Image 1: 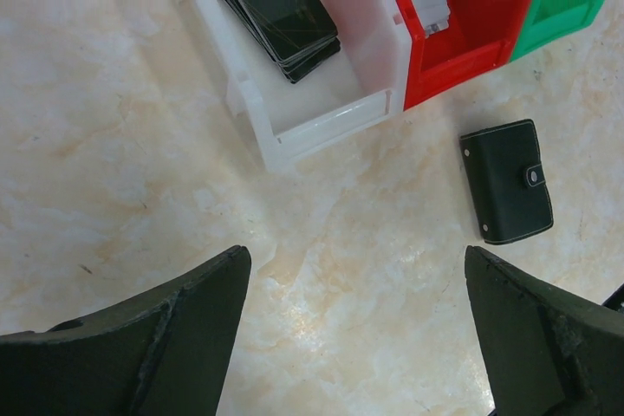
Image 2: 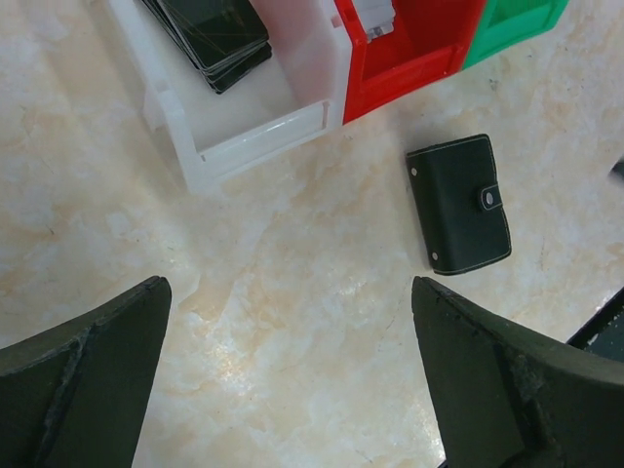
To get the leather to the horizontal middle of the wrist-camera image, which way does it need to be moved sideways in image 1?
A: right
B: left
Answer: B
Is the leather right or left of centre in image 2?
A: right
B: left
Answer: A
